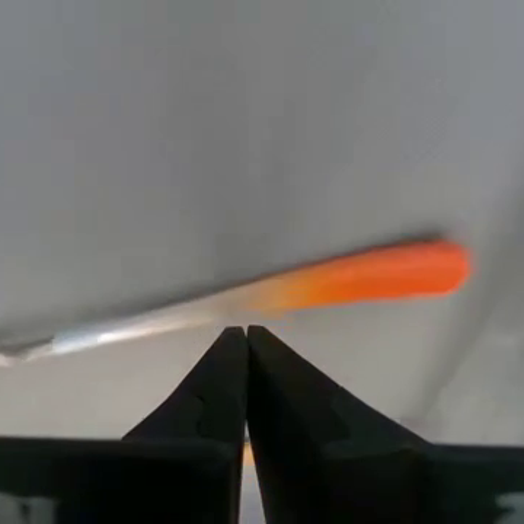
1. how long the orange handle is?
[A] 0.087 meters
[B] 0.054 meters
[C] 0.033 meters
[D] 0.142 meters
[B]
